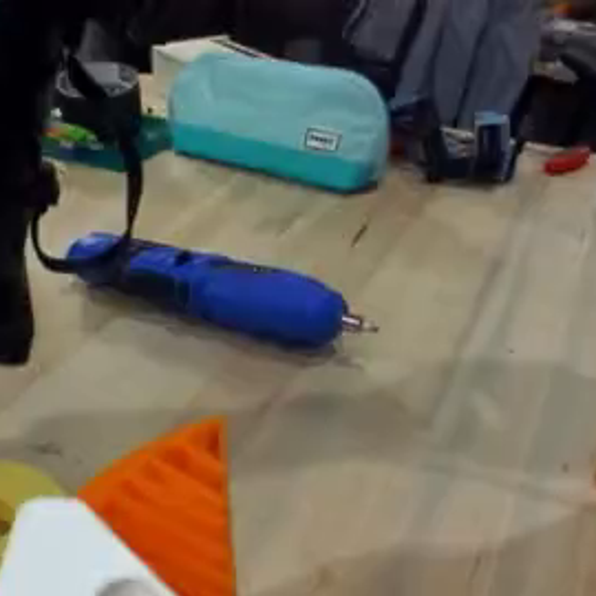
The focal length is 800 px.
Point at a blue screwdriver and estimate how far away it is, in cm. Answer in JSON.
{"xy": [252, 299], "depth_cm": 51.8}
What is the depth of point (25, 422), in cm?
46.0
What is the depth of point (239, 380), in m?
0.501
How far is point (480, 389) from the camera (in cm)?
50.4
